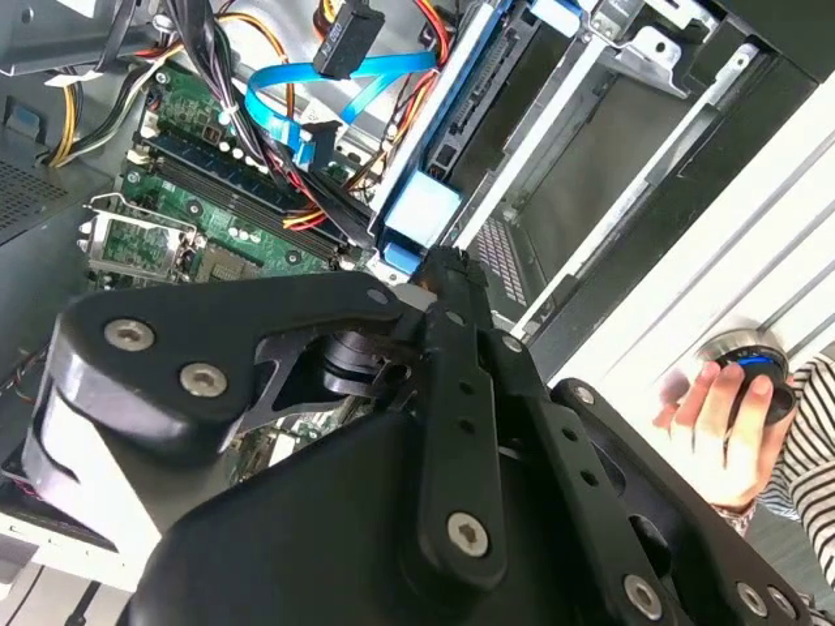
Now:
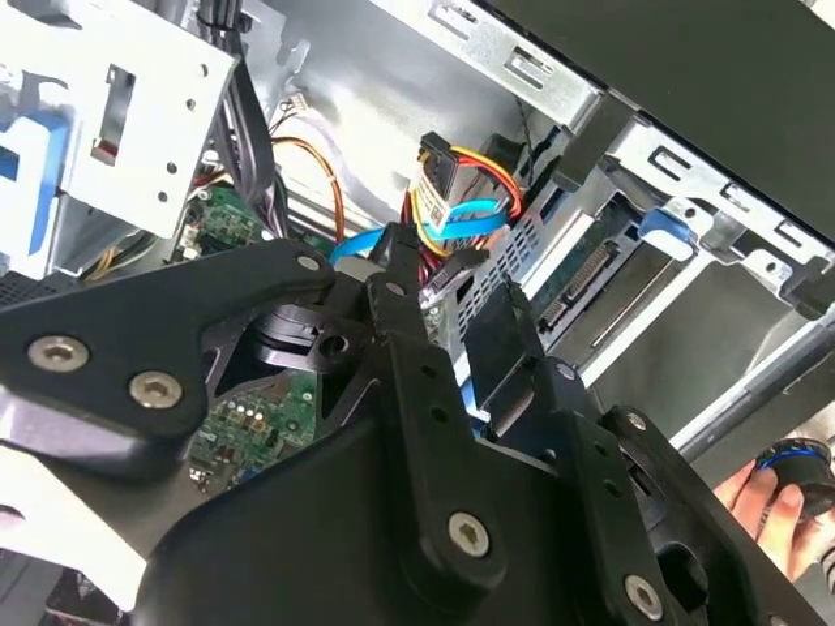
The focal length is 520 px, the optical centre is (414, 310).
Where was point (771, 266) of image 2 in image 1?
[660, 47]
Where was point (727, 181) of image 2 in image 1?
out of view
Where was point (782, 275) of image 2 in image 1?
[671, 57]
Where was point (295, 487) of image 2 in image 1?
on the gripper
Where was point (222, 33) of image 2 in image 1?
out of view
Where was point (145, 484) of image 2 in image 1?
on the gripper
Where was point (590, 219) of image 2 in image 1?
[490, 8]
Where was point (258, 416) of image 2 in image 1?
hidden
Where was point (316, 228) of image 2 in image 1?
hidden
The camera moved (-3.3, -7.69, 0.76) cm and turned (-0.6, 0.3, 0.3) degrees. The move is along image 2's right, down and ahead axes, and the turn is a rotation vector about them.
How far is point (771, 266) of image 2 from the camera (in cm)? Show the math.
Match in image 1: (660, 47)
Lens distortion: small
Corrected for the turn = (660, 47) rotated by (0.6, -0.3, -0.3) degrees = (657, 39)
Parallax in y = 39 - 266 = -227 px
Pixels from centre = 39 - 310 = -271 px
Depth = (focal length · move down - pixels from centre · move ahead) / parallax = (520 · (-7.69) - (-271) · 0.76) / (-227) = (-3998.8 - (-205.96)) / (-227) = -3792.84 / (-227) = 16.7 cm
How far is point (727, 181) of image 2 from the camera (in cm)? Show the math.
Match in image 1: out of view, so can't triangulate
Depth by eye ≈ 14.0 cm
